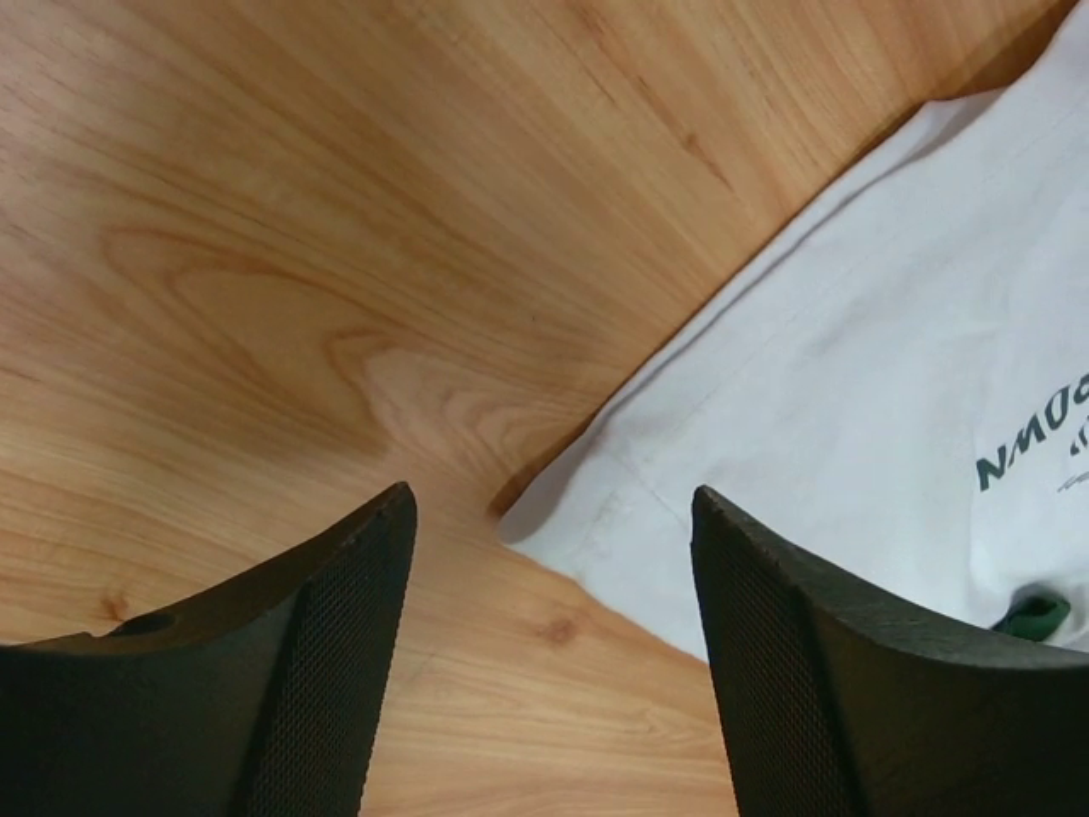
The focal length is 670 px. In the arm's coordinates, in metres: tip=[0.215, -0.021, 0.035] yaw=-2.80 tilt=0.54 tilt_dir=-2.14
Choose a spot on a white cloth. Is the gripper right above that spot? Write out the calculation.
White cloth: at (897, 349)
Where the gripper would land: (502, 438)
Error right in the picture ~ 0.144 m
Error up in the picture ~ -0.003 m
Picture right, in the arm's axes = (cos(yaw), sin(yaw)) = (cos(-2.80), sin(-2.80)) = (-0.942, -0.335)
Picture up, in the arm's axes = (-sin(yaw), cos(yaw)) = (0.335, -0.942)
Move = error right * picture right + error up * picture up = 0.144 * (-0.942, -0.335) + (-0.003) * (0.335, -0.942) = (-0.137, -0.045) m
Target = tip + move = (0.215, -0.021) + (-0.137, -0.045) = (0.078, -0.066) m
Distance to move = sqrt((-0.137)**2 + (-0.045)**2) = 0.144 m
Lined up (within 0.02 m)? 0.144 >= 0.02, so no
